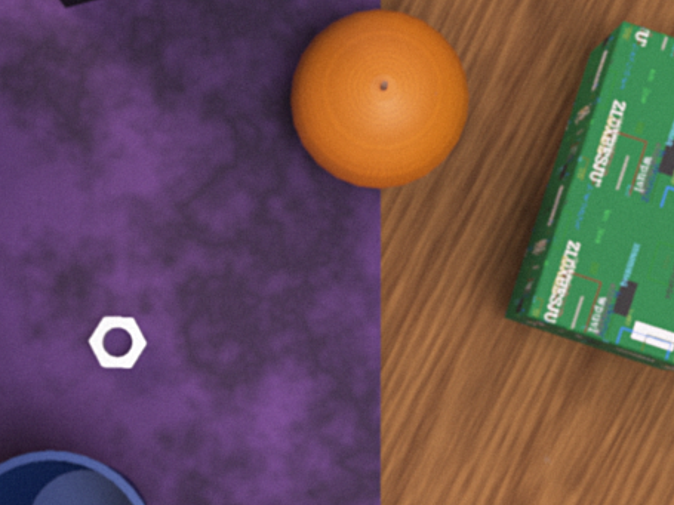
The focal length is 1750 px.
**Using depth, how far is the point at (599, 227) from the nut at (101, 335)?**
7.9 in

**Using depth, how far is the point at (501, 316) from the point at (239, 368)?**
4.2 in

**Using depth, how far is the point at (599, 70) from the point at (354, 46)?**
3.7 in

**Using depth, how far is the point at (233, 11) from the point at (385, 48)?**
3.5 in

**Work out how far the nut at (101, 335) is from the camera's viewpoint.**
27.2 in

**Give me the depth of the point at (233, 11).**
27.9 in

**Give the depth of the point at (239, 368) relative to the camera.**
27.6 in

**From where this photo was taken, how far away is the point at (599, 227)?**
25.0 in

